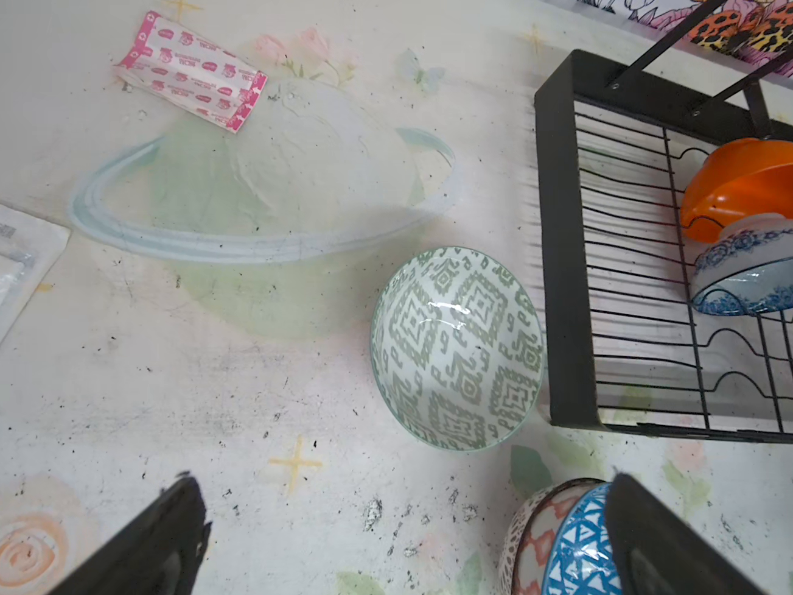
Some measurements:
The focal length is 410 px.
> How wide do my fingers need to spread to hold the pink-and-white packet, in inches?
2.1 inches
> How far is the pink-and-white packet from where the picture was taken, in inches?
11.7 inches
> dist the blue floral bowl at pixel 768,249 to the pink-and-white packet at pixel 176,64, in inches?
18.0 inches
